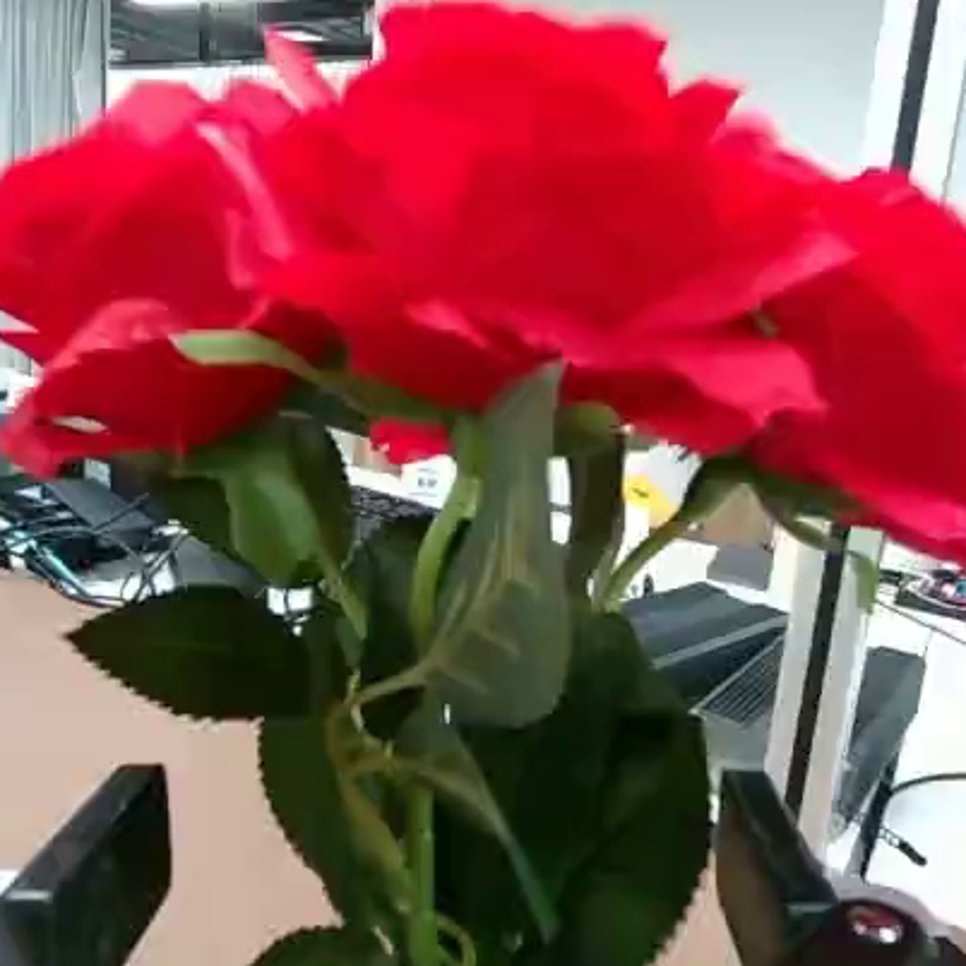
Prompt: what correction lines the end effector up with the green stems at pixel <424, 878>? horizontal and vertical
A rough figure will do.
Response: 2 mm to the left and 5 mm down

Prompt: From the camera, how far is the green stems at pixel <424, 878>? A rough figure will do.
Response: 134 mm

